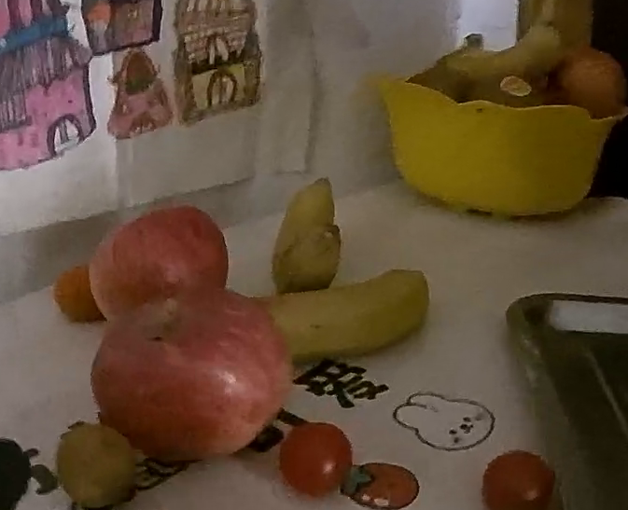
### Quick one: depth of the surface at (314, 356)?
Around 308 millimetres.

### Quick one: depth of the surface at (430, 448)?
Around 255 millimetres.

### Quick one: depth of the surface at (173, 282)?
Around 313 millimetres.

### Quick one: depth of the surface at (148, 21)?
Around 426 millimetres.

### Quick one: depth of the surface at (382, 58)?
Around 616 millimetres.

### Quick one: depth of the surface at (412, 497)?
Around 226 millimetres.

